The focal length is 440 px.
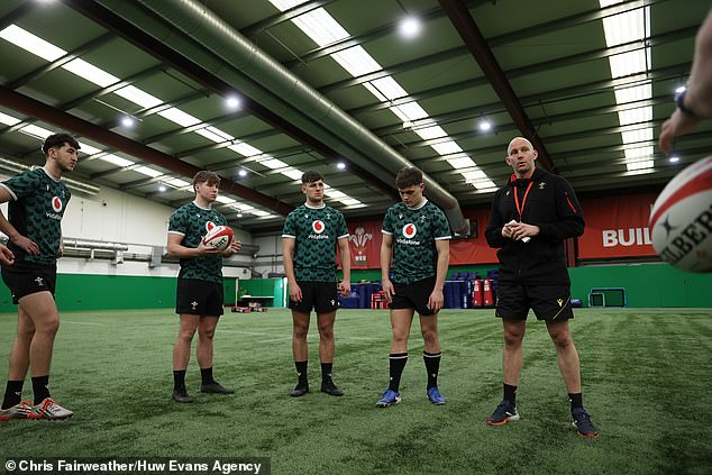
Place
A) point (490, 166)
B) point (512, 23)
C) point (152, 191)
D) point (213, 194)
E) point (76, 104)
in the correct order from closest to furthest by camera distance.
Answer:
1. point (213, 194)
2. point (512, 23)
3. point (76, 104)
4. point (490, 166)
5. point (152, 191)

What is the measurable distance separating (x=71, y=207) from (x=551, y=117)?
18664mm

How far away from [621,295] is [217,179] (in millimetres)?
18888

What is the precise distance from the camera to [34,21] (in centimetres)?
834

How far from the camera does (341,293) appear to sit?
3.45 metres

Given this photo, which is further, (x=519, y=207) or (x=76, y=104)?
(x=76, y=104)

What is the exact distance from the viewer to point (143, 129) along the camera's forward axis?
530 inches

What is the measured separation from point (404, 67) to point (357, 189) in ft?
33.7

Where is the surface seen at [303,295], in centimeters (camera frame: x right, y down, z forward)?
(-41, 46, 341)

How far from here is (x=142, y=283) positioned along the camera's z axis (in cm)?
2138

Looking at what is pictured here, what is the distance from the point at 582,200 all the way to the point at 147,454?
20783 millimetres

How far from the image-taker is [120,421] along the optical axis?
8.52 feet

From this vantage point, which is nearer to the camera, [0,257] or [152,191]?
[0,257]

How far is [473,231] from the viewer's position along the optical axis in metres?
21.4

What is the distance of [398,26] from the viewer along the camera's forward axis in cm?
834

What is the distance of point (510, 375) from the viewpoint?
262 cm

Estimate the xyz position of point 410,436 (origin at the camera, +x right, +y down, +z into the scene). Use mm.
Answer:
(289, 1056, 2318)

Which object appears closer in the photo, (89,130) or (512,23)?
(512,23)

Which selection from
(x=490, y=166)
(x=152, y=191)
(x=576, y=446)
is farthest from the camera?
(x=152, y=191)

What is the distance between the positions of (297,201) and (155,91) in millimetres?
11635

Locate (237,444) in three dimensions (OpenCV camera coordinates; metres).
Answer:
(-0.60, 1.04, 2.20)

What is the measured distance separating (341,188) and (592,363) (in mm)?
15845

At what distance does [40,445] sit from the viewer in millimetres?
2180
